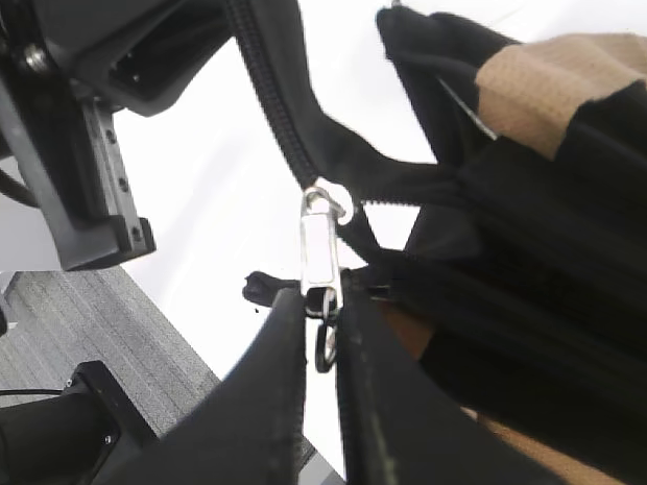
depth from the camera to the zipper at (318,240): 4.6in
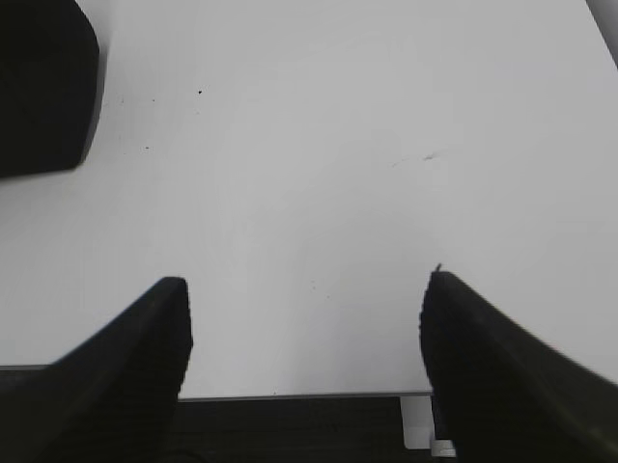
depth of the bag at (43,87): 14.9in
